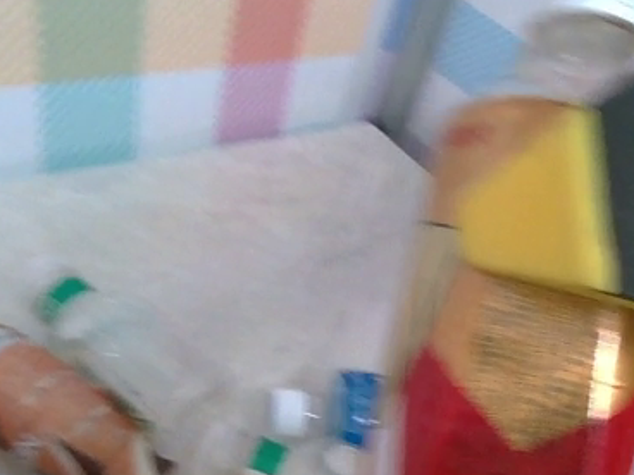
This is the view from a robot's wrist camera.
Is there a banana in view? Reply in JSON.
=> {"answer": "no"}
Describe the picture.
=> A blurry view shows clear bottles with green caps and other small items on a pale surface, with a colourful checked backdrop behind and a large red, gold and yellow object close up on the right.
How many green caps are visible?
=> There are two green caps visible.
which of the table @ (198, 236) and the point at (500, 67) does the camera see from farther away
=> point at (500, 67)
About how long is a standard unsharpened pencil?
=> A standard unsharpened pencil is about 19 centimetres long.
